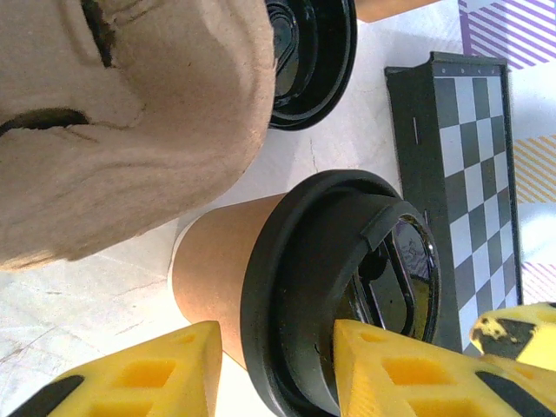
**Question:** The cup at x=261, y=278 closer than 0.78 centimetres to the fingertips?
Options: Yes | No
**Answer:** No

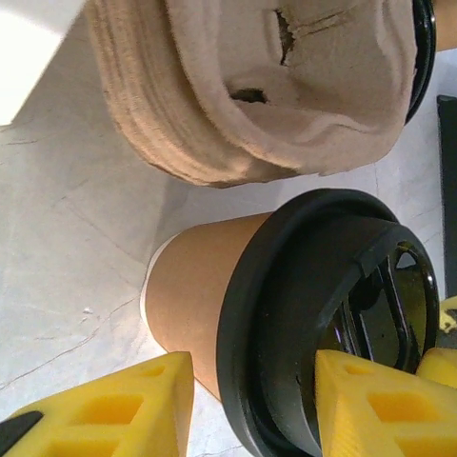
**Question:** The cardboard cup tray at x=264, y=105 closer than 20 centimetres to the fingertips?
Options: Yes | No
**Answer:** Yes

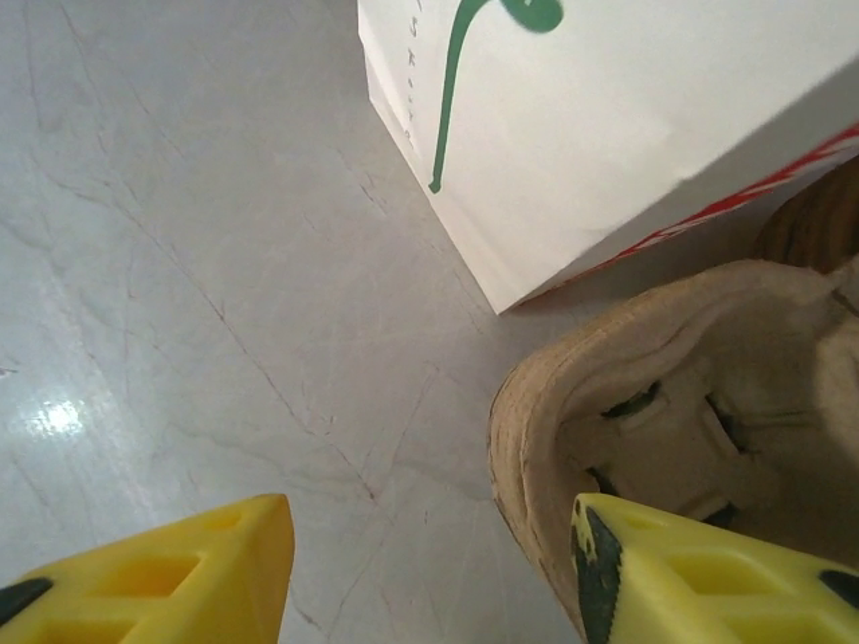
**Question:** The brown moulded cup tray at x=537, y=430 closer than 10 centimetres to the fingertips?
Options: Yes | No
**Answer:** Yes

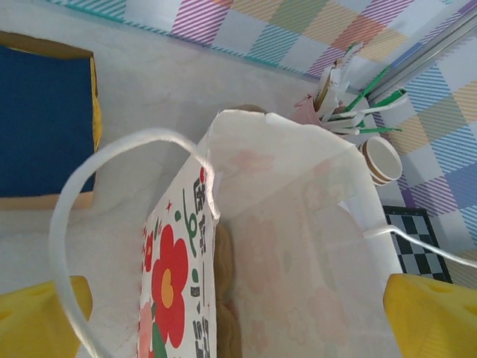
**Question:** The bag at x=298, y=224 closer than 40 centimetres to the fingertips?
Options: Yes | No
**Answer:** Yes

